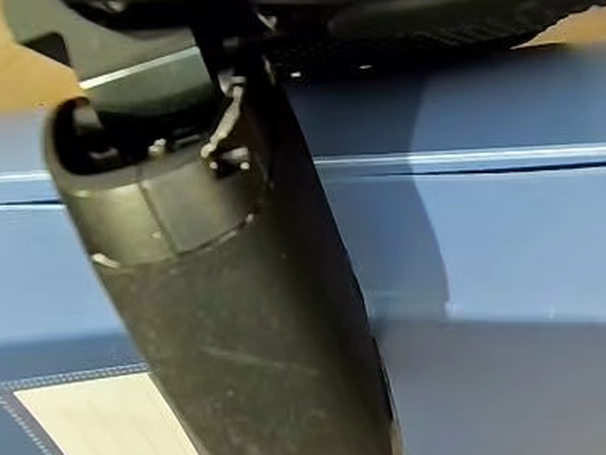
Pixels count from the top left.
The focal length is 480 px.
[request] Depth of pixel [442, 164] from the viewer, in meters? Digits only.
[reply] 0.083
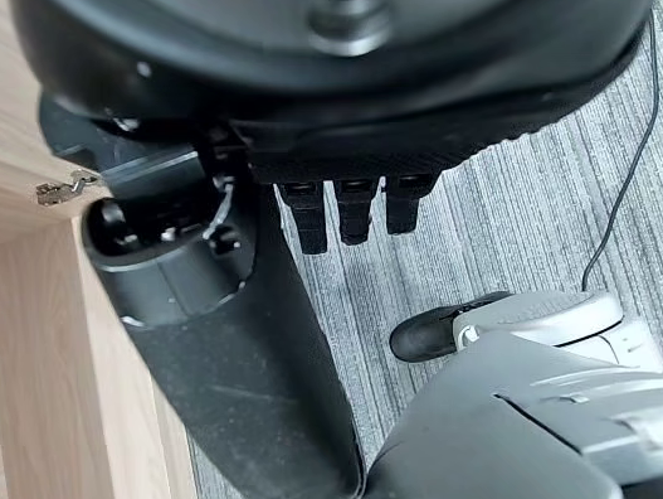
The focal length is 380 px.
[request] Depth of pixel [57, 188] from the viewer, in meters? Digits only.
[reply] 0.497
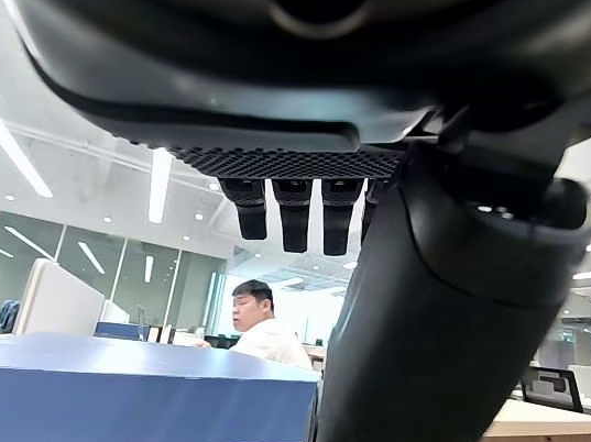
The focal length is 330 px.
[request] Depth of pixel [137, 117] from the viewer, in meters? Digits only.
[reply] 0.064
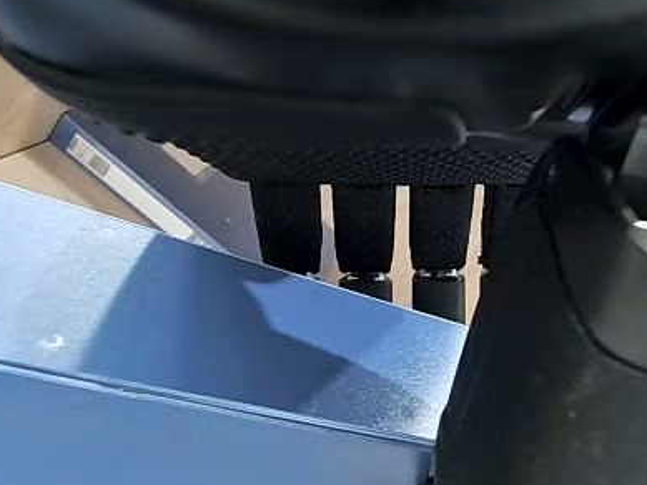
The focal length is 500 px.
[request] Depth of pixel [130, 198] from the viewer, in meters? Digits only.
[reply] 0.587
